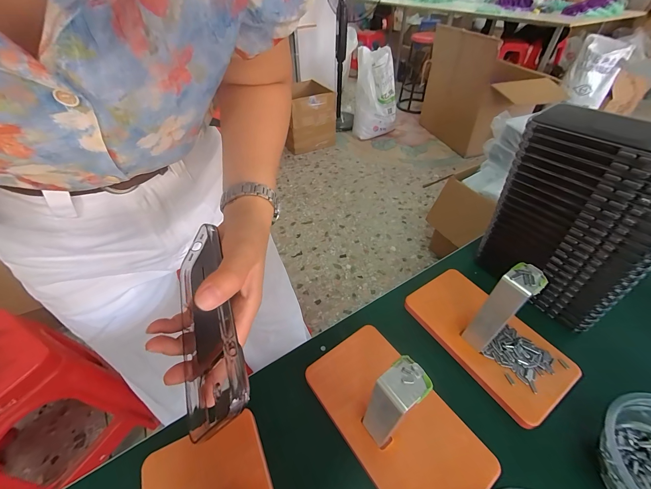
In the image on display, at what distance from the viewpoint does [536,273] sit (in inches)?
9.92

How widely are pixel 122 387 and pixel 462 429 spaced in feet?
3.12

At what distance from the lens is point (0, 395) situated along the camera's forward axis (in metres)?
0.57

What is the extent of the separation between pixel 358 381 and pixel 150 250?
320 millimetres

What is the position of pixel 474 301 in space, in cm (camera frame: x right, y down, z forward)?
(19.2, 7.3, 36.5)

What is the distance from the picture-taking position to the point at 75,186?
0.796 feet

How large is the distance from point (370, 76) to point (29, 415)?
8.165 feet

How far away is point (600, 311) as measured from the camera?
0.42 meters

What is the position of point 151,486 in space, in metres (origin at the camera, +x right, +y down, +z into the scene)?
(-0.150, 0.209, 0.244)

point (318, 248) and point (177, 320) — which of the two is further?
point (318, 248)

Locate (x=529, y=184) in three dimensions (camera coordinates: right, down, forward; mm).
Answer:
(234, -68, 324)

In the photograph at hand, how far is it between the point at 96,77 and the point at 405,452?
36.9cm

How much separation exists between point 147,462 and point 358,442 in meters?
0.19

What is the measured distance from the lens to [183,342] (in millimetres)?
238

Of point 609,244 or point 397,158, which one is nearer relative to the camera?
point 609,244

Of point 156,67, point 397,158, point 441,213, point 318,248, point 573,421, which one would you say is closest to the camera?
point 156,67

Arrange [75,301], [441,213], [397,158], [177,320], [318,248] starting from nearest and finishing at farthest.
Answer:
[177,320] < [75,301] < [441,213] < [318,248] < [397,158]

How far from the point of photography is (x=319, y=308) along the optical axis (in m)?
1.23

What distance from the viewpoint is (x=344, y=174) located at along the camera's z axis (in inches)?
80.51

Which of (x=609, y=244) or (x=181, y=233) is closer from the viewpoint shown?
(x=609, y=244)

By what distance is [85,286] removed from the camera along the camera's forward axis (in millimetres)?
414

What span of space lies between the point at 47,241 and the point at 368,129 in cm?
231.9

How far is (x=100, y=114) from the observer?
7.26 inches
